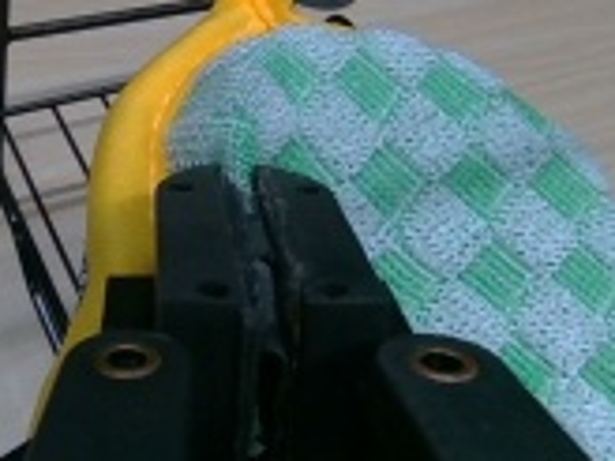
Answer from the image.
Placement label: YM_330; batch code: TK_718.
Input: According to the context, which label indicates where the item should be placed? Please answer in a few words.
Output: The placement label is YM_330.
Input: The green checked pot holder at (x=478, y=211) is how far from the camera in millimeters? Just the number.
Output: 147
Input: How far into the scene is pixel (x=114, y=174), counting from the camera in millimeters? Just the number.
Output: 127
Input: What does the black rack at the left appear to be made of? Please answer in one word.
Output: Metal
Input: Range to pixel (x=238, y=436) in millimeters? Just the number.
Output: 84
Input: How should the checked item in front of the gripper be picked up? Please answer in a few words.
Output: Pinch it by its edge.
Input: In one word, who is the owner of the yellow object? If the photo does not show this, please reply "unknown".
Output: Unknown
